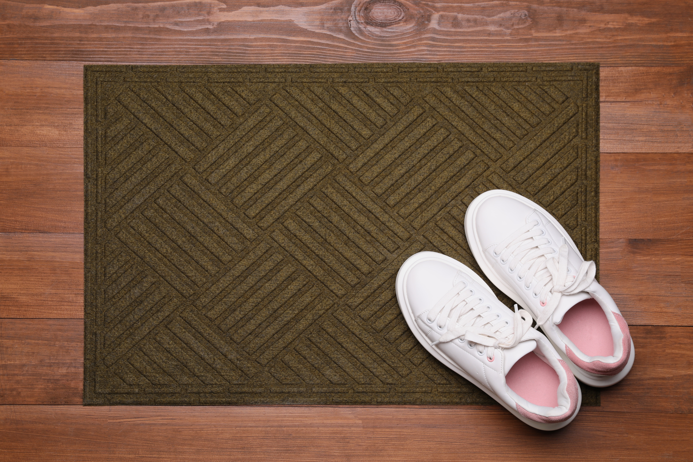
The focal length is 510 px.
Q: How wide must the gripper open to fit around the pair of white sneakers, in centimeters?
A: 19.7 cm
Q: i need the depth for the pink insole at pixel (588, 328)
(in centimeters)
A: 58.2 cm
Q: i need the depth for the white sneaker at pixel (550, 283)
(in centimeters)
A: 58.7 cm
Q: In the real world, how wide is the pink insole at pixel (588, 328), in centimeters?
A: 6.8 cm
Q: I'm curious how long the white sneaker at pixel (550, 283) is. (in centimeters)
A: 26.8 cm
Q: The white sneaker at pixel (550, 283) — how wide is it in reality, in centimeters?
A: 8.9 cm
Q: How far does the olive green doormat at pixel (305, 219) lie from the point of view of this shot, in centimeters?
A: 61.8 cm
